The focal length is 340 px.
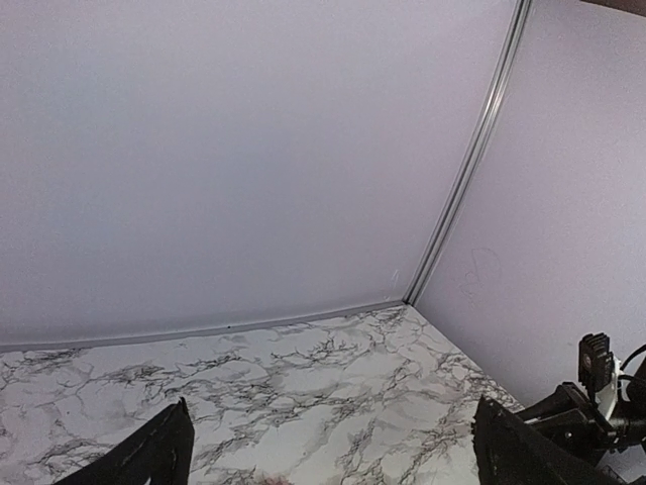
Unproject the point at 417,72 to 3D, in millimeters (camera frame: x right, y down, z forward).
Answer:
(175, -351, 603)

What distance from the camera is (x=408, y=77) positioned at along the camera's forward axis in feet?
1.961

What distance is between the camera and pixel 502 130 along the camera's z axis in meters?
0.746

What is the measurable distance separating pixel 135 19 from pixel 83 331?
1.666ft

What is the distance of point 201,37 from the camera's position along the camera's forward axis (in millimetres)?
387

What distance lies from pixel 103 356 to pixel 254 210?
367 mm

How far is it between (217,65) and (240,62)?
0.116 feet

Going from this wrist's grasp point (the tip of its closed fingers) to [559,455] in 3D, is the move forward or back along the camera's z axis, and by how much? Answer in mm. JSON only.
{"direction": "back", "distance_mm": 35}

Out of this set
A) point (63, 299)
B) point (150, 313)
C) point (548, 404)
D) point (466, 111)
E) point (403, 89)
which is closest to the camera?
point (548, 404)

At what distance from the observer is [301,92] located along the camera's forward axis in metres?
0.510

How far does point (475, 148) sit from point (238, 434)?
2.676 ft

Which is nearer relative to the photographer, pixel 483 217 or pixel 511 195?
pixel 511 195

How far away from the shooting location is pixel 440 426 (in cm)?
55.2

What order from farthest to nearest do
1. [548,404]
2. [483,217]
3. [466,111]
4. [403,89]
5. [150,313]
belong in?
[483,217] → [466,111] → [403,89] → [150,313] → [548,404]

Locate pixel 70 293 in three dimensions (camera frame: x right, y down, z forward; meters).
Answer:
(-0.426, 0.073, 0.445)

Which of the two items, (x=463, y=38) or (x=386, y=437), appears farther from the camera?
(x=463, y=38)

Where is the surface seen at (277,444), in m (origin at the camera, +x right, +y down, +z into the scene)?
(-0.077, 0.288, 0.444)

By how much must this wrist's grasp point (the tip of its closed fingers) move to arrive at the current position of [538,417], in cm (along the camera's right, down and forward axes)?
(20.8, 11.6, 17.6)

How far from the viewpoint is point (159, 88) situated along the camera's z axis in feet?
1.295

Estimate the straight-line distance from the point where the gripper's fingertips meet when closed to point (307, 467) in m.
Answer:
0.419

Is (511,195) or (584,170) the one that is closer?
(584,170)

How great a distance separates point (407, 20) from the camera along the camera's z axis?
1.726ft

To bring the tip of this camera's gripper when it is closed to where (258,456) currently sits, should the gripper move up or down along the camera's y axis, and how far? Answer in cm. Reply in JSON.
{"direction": "down", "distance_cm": 24.1}

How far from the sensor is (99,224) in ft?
1.423

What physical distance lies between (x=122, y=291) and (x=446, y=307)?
2.596ft

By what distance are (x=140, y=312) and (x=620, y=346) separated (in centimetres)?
96.5

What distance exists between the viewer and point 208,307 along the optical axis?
2.045ft
